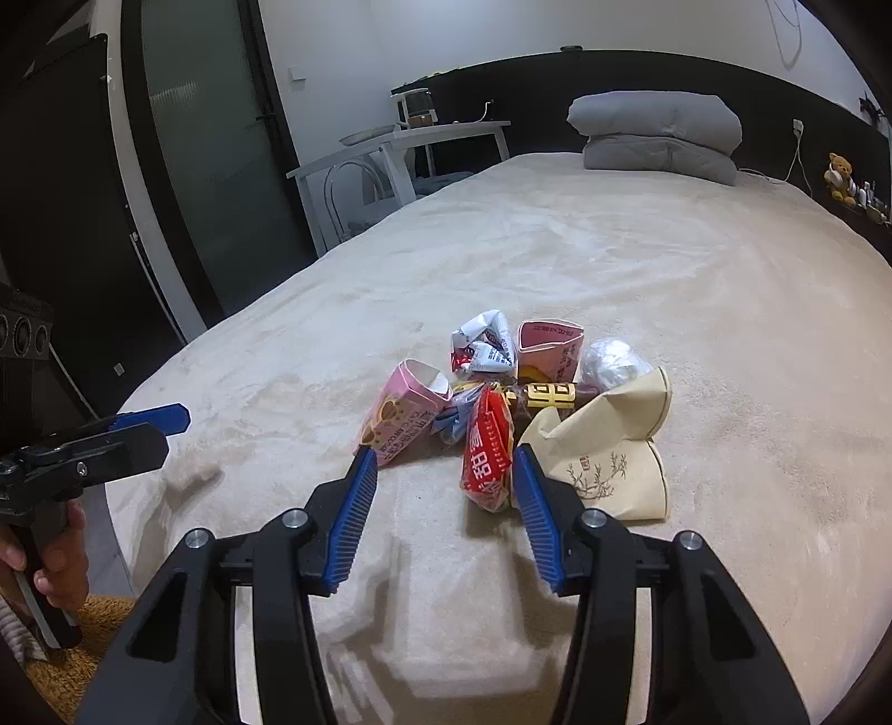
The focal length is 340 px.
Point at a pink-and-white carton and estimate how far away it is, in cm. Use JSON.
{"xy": [416, 391], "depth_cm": 17.1}
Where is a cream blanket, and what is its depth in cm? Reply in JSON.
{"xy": [658, 242], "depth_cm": 36.9}
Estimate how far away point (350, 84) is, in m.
1.33
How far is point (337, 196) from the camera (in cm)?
140.2
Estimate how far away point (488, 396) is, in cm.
13.0
